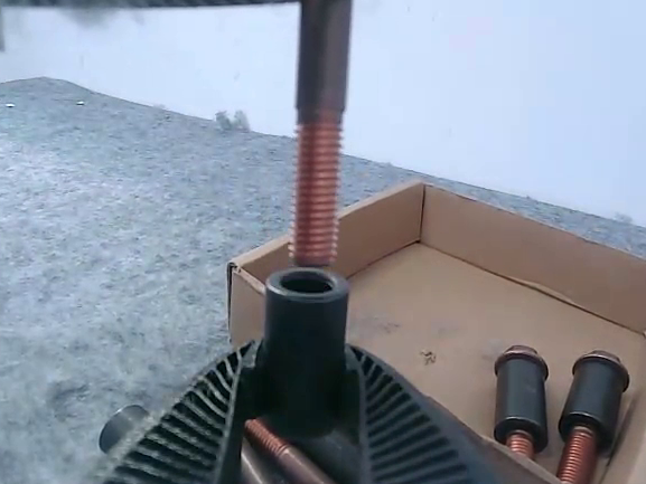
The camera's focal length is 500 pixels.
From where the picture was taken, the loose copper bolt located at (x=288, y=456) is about 16 centimeters away.
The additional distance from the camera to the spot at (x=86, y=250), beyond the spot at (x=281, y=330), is 18 centimeters.
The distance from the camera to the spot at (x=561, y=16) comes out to 35 centimeters.
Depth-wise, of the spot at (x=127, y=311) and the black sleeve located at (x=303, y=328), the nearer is the black sleeve located at (x=303, y=328).
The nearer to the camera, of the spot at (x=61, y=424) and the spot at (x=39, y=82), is the spot at (x=61, y=424).
